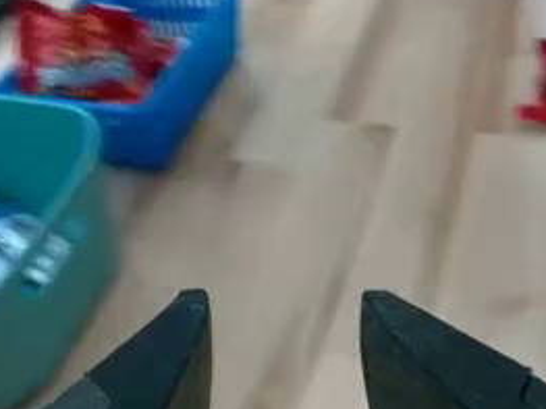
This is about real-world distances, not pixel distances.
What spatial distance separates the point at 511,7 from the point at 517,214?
0.190m

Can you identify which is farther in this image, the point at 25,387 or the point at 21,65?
the point at 21,65

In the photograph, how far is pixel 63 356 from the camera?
31.2cm

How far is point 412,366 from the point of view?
0.275 ft

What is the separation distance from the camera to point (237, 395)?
291 mm

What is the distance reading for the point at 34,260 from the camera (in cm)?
26.7

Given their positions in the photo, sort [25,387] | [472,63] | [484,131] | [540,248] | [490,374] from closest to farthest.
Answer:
1. [490,374]
2. [25,387]
3. [540,248]
4. [484,131]
5. [472,63]

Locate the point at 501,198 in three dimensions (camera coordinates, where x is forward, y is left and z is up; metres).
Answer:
(0.347, -0.114, 0.003)

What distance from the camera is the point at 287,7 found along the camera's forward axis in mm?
510

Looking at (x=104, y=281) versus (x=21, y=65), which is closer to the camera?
(x=104, y=281)

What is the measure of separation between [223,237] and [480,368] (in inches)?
11.14

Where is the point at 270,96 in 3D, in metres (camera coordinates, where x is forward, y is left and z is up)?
(0.436, 0.002, 0.070)

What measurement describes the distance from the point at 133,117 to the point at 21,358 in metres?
0.141

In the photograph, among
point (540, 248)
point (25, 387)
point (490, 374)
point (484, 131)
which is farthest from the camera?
point (484, 131)

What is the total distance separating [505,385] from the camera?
7.4cm

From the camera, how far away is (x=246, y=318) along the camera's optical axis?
0.318 m

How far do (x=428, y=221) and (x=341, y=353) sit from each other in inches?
3.44

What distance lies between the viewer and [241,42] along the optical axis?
485 mm

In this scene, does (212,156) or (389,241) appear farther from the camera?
(212,156)

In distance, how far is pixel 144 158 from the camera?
392mm

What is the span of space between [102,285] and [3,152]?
0.098 meters

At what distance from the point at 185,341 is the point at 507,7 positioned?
44.0 centimetres

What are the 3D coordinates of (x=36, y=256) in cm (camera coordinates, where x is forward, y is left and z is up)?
(26.7, 9.7, -2.1)
